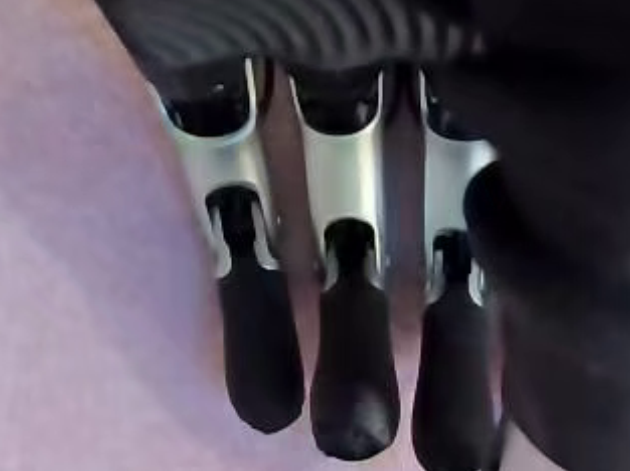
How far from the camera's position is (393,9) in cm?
7.6

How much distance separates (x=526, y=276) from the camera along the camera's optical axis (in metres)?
0.07

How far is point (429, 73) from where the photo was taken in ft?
0.28

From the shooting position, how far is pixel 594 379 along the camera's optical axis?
0.205 ft

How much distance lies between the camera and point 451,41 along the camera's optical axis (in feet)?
0.23

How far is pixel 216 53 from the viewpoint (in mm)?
95

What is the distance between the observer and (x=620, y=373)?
0.06 m

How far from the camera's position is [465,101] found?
0.07 meters

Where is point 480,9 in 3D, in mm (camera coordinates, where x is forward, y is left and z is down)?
(64, -17, -23)

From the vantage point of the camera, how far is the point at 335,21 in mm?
83

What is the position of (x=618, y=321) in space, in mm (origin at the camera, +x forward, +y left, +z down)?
(59, -31, 9)

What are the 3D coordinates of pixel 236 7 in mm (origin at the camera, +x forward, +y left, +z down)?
(79, 8, -26)

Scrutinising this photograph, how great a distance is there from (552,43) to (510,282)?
1.00 inches
